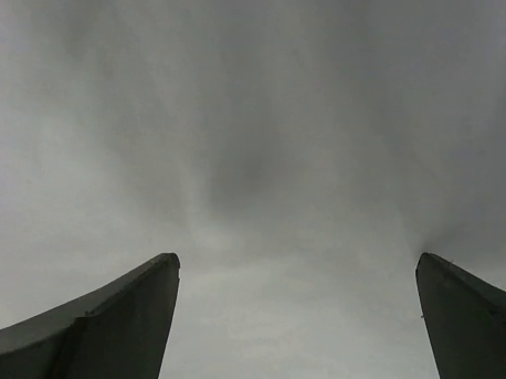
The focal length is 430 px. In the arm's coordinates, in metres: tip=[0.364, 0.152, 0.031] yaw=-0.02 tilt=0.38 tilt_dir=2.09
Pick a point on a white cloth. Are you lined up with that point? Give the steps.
White cloth: pixel (298, 114)
Where the gripper would land: (305, 238)
Gap right in the picture: about -0.002 m
Gap up in the picture: about 0.049 m
Picture right, in the arm's axes = (cos(yaw), sin(yaw)) = (cos(-0.02), sin(-0.02)) = (1.000, -0.020)
Picture up, in the arm's axes = (-sin(yaw), cos(yaw)) = (0.020, 1.000)
Move = gap right * picture right + gap up * picture up = -0.002 * (1.000, -0.020) + 0.049 * (0.020, 1.000) = (-0.001, 0.049) m
New position = tip + move = (0.364, 0.152) + (-0.001, 0.049) = (0.363, 0.201) m
Length of the move = sqrt((-0.001)^2 + 0.049^2) = 0.049 m
Lined up (within 0.02 m)? 0.049 >= 0.02, so no
